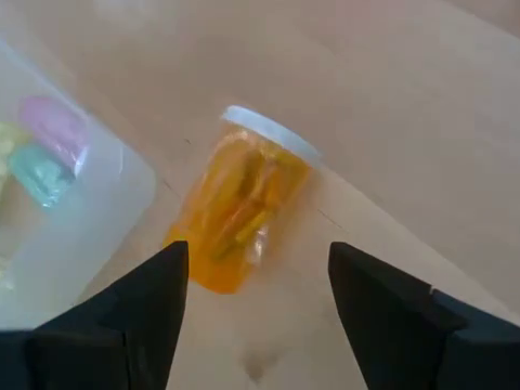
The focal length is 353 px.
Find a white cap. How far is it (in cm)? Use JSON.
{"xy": [270, 133], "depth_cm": 13.4}
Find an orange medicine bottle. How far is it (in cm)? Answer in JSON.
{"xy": [243, 206], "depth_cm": 13.3}
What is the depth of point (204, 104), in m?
0.188
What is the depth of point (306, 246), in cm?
16.1
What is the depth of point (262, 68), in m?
0.181
